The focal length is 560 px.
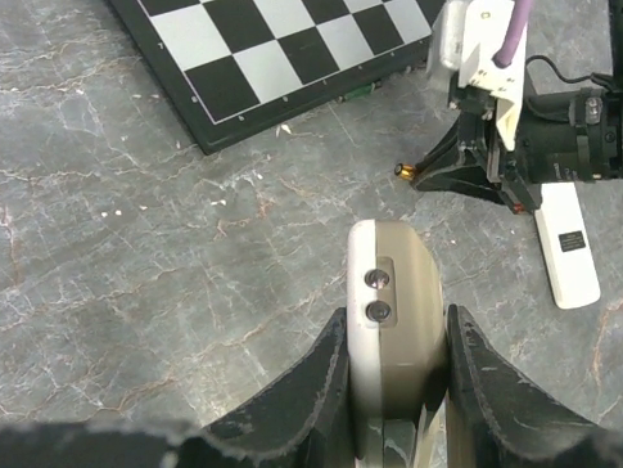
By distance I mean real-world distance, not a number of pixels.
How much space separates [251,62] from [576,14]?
0.43m

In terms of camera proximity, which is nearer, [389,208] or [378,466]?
[378,466]

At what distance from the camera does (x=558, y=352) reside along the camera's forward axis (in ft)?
1.53

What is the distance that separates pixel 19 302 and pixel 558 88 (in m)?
0.51

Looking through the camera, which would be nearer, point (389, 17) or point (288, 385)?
point (288, 385)

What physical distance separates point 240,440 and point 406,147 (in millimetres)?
389

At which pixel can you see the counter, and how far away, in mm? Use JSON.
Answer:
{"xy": [50, 261], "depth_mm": 317}

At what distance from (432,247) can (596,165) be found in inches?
6.00

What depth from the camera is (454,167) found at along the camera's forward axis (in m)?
0.38

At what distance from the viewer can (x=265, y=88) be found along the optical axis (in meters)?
0.37

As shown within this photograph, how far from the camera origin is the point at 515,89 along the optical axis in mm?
265

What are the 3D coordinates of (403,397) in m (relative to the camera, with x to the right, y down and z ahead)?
(0.019, 0.033, 0.109)

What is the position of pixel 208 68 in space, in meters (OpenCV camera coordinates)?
(-0.061, -0.101, 0.357)

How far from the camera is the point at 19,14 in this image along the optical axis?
338 mm

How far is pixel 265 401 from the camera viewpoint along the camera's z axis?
90mm

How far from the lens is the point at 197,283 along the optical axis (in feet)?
1.14

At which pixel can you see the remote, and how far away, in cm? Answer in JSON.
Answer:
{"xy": [392, 277], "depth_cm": 11.7}

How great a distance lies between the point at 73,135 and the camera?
33.6 centimetres

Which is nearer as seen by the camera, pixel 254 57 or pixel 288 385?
pixel 288 385
